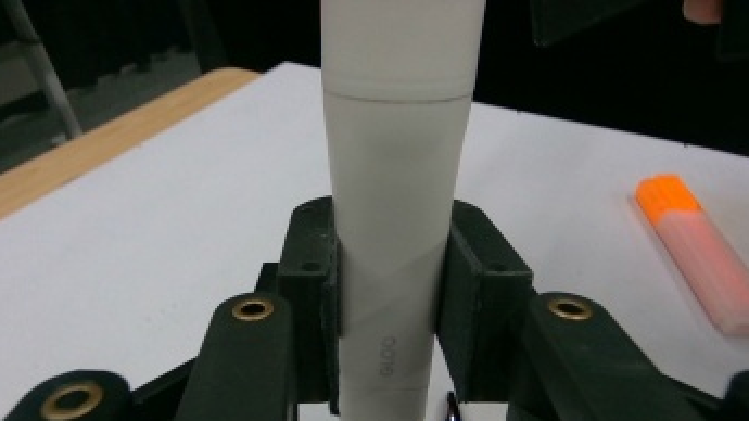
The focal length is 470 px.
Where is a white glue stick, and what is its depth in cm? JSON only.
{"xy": [389, 228], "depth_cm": 8.8}
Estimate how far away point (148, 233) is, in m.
0.300
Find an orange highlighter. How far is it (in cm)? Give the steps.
Location: (706, 254)
Edge pixels: (685, 275), (728, 243)
Size in the image = √((728 - 685)² + (275 - 243)²) = 54 px
Real size ≈ 2.9 cm
Distance = focal length × real size / size in the image = 470 × 2.9 / 54 = 25.2 cm
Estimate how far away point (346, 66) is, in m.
0.075
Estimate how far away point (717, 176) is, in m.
0.318
